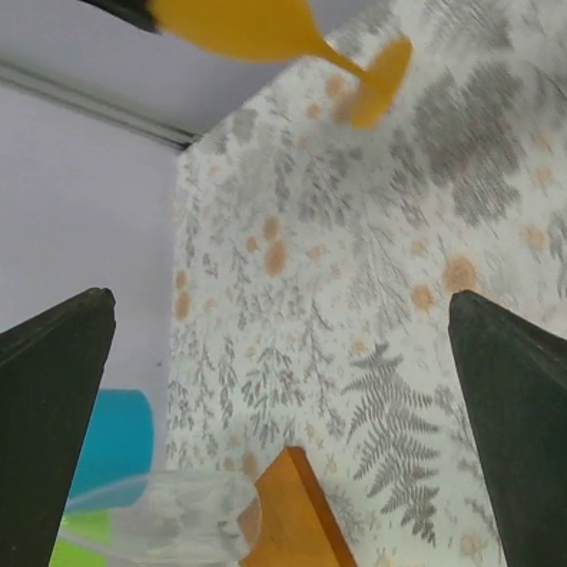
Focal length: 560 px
Determine the axial distance between the fingertips and the flowery table cloth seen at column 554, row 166. -> Roughly 21.3 centimeters
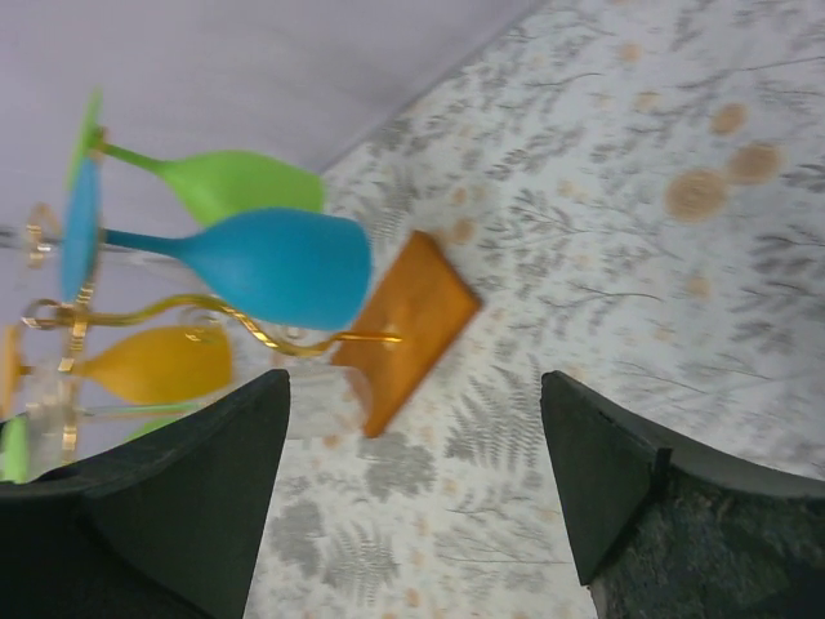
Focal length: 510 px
Determine the axial distance between the fingertips and the flowery table cloth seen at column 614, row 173. -> Roughly 27.2 centimeters
